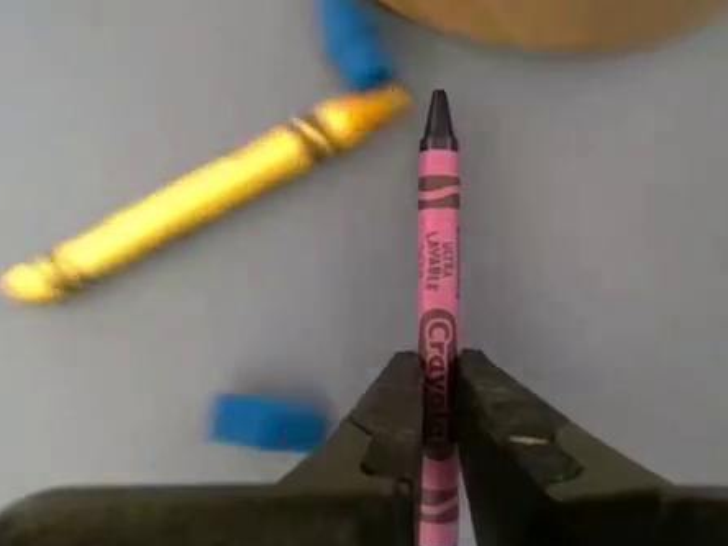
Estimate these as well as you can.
lateral gap from the fingertips to the yellow crayon seen at (205, 189) ... 1.9 inches to the left
fingertip-to-magenta crayon seen at (435, 230) displacement ... 0.1 inches to the left; 1.2 inches up; 0.2 inches forward
forward reach from fingertips to the yellow crayon seen at (205, 189) ... 0.7 inches
